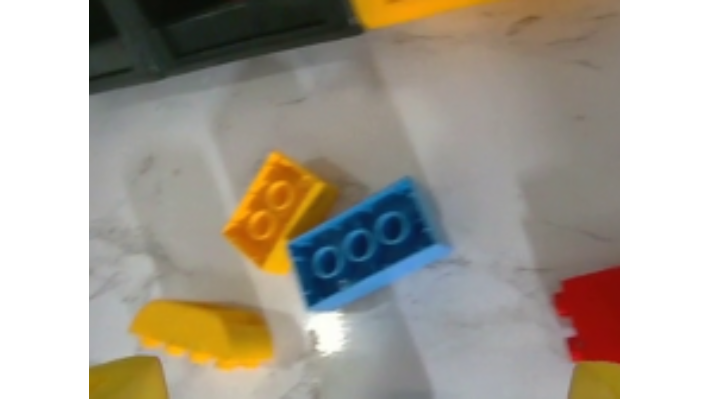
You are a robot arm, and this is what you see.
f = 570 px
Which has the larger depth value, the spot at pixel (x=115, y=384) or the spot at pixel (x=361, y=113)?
Of the spot at pixel (x=115, y=384) and the spot at pixel (x=361, y=113), the one sitting further away is the spot at pixel (x=361, y=113).
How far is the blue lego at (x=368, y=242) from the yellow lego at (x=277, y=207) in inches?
The blue lego at (x=368, y=242) and the yellow lego at (x=277, y=207) are 1.9 in apart.
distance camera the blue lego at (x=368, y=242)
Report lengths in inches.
Looking through the camera, the blue lego at (x=368, y=242) is about 9.4 in away.
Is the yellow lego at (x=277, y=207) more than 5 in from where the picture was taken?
Yes
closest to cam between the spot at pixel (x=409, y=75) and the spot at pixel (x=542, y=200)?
The spot at pixel (x=409, y=75) and the spot at pixel (x=542, y=200) differ in depth, and the closer of them is the spot at pixel (x=542, y=200).
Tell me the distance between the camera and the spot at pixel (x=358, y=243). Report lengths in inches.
Along the camera's viewing axis, the spot at pixel (x=358, y=243) is 9.5 in out.
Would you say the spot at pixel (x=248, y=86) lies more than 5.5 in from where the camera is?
Yes
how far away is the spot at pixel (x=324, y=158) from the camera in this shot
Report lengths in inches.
The range from the camera to the spot at pixel (x=324, y=158) is 10.9 in.
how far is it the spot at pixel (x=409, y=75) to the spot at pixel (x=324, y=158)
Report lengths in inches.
The estimated distance from the spot at pixel (x=324, y=158) to the spot at pixel (x=409, y=75) is 2.2 in.
